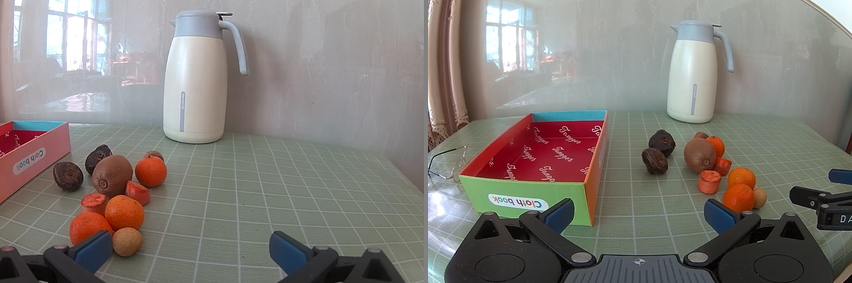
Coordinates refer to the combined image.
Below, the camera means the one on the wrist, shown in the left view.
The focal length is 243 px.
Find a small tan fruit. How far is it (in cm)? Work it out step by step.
Location: (128, 241)
Edges: (127, 227), (128, 257)
Span in pixels = sqrt((128 - 127)**2 + (257 - 227)**2) = 30 px
Real span ~ 2.5 cm
Distance = focal length * real span / span in pixels = 243 * 2.5 / 30 = 20.2 cm
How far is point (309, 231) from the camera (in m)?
0.239
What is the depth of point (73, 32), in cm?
52.3
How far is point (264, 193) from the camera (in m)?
0.314
